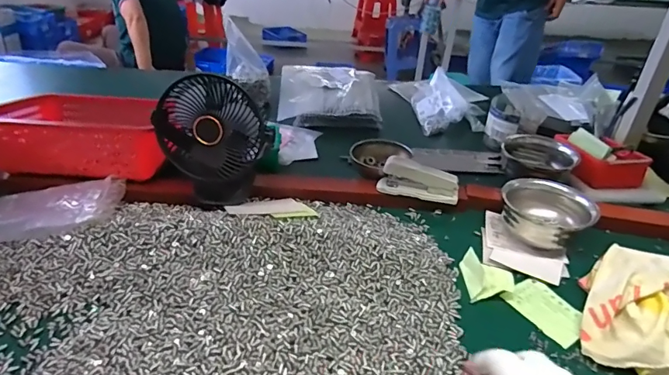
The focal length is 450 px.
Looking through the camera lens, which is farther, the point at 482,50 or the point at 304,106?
the point at 482,50

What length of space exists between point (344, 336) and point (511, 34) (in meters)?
1.891

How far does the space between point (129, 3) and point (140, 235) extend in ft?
6.732

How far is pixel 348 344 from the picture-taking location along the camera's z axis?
1.568 feet

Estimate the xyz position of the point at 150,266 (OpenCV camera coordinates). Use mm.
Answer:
(-225, 97, 548)

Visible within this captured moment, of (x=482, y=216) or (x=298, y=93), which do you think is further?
(x=298, y=93)

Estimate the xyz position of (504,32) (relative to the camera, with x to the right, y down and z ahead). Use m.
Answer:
(0.768, -0.698, 2.013)

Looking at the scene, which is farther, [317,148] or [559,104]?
[559,104]

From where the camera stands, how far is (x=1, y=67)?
1.254 meters

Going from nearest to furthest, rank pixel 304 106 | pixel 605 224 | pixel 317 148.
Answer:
pixel 605 224
pixel 317 148
pixel 304 106

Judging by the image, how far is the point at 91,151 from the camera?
2.274 ft

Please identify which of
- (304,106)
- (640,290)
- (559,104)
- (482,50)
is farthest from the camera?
(482,50)

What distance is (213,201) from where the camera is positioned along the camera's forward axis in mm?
676

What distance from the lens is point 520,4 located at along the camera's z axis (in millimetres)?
1953

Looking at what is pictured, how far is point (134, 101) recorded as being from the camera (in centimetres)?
90.8

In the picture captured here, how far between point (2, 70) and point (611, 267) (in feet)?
4.968

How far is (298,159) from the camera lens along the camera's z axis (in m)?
0.839

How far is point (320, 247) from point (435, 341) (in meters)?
0.183

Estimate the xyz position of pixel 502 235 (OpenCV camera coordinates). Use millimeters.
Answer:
(249, 72, 662)

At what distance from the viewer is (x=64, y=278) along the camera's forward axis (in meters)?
0.535

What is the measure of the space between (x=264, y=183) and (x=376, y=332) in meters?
0.343

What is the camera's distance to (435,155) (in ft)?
2.885

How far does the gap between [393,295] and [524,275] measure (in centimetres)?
18.5
